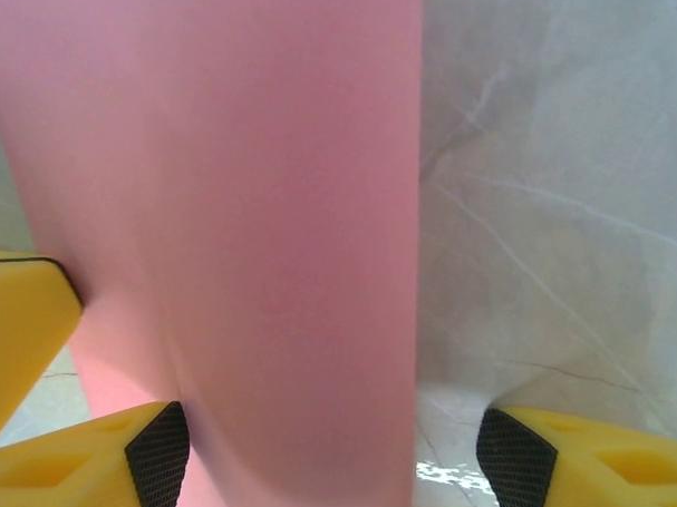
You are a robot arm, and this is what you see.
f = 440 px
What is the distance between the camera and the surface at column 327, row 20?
~6.5 cm
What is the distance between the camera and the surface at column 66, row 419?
~11.3 cm
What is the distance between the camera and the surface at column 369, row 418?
~9.1 cm
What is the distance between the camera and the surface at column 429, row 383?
~8.3 cm
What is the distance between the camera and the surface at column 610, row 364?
~7.4 cm
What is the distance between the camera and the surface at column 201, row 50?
~7.0 cm
